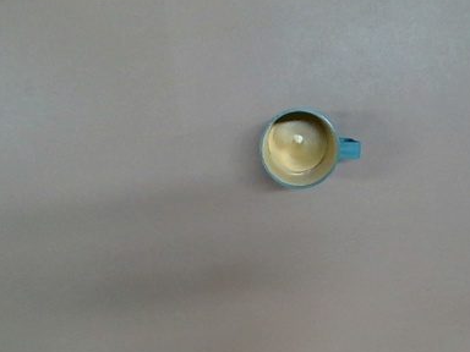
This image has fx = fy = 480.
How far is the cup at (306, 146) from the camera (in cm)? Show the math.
Physical size ≈ 9.1 cm
Edges: (283, 111), (326, 177)
Size in pixels = √((326 − 283)² + (177 − 111)²) = 79 px
Distance from the camera = focal length × physical size / size in pixels = 480 × 9.1 / 79 = 55.3 cm
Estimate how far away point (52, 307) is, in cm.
63.0
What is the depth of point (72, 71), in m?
0.55
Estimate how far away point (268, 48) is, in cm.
53.8
